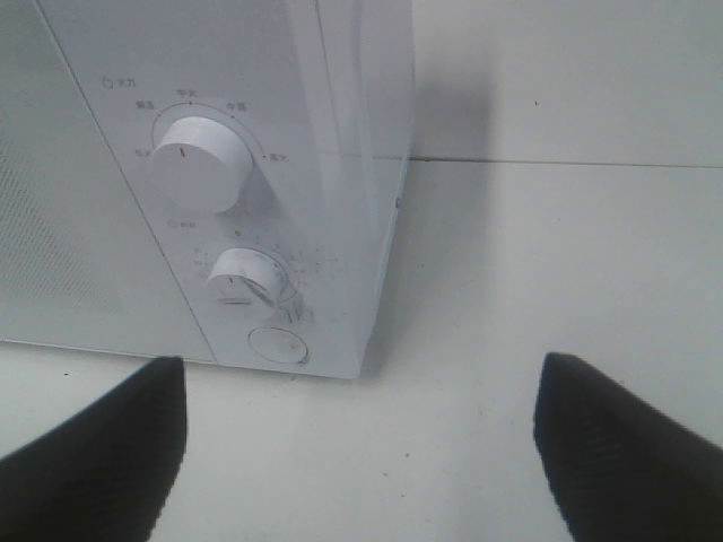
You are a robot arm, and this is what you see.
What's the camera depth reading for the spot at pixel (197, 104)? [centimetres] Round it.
Its depth is about 22 centimeters.
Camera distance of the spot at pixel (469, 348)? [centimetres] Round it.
37 centimeters, roughly.
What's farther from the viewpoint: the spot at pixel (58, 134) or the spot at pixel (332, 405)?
The spot at pixel (332, 405).
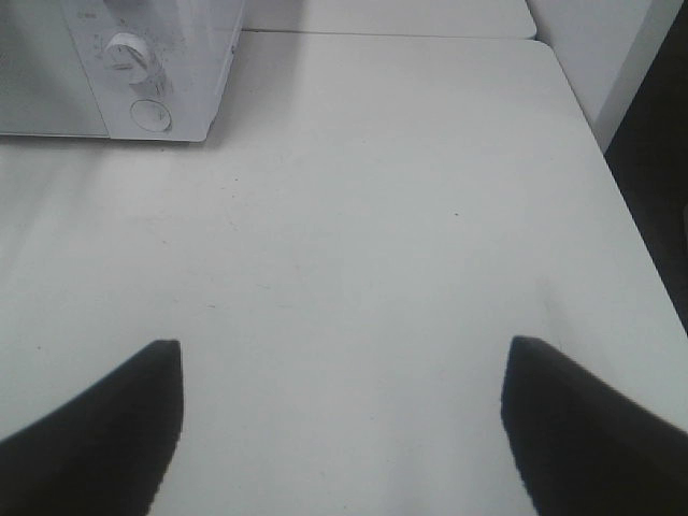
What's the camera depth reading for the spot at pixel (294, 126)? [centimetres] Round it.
Its depth is about 57 centimeters.
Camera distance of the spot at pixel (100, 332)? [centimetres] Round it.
40 centimeters, roughly.
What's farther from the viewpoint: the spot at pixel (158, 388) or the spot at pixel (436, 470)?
The spot at pixel (436, 470).
